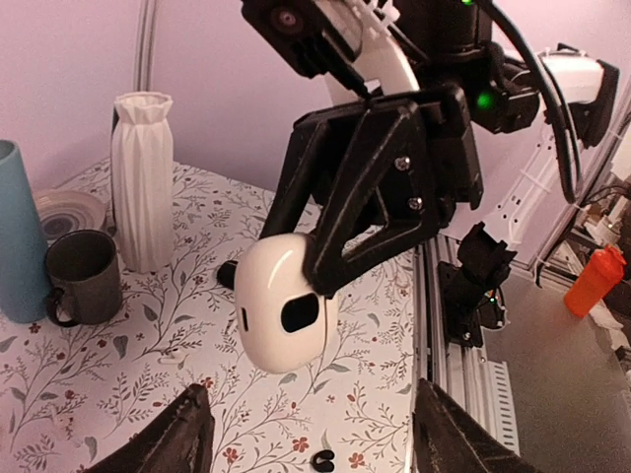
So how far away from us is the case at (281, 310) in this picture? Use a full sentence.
Measured from the camera, the case at (281, 310) is 0.111m away.

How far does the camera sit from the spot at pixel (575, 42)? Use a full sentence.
The spot at pixel (575, 42) is at a depth of 0.433m.

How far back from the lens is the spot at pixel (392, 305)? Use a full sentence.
From the viewpoint of this photo, the spot at pixel (392, 305) is 0.509m away.

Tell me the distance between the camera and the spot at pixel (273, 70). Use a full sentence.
Along the camera's viewing axis, the spot at pixel (273, 70) is 0.619m out.

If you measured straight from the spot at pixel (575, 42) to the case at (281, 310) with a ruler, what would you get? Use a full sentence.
The real-world distance between the spot at pixel (575, 42) and the case at (281, 310) is approximately 0.718m.

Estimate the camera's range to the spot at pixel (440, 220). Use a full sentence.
From the lens, the spot at pixel (440, 220) is about 0.157m away.

